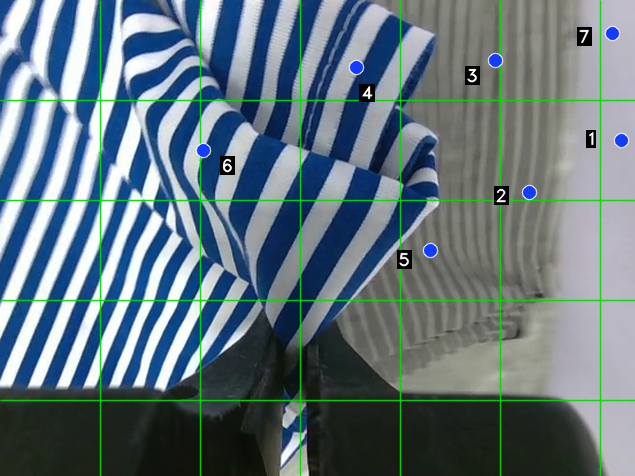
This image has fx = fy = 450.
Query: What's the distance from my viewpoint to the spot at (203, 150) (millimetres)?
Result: 120
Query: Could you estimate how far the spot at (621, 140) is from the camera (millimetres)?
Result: 292
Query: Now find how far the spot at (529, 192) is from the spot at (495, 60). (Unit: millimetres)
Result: 90
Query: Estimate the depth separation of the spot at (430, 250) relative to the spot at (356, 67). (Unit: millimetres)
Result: 147
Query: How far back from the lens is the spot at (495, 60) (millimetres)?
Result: 264
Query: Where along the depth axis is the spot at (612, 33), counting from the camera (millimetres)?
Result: 287
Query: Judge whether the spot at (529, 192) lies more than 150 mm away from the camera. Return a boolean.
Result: true
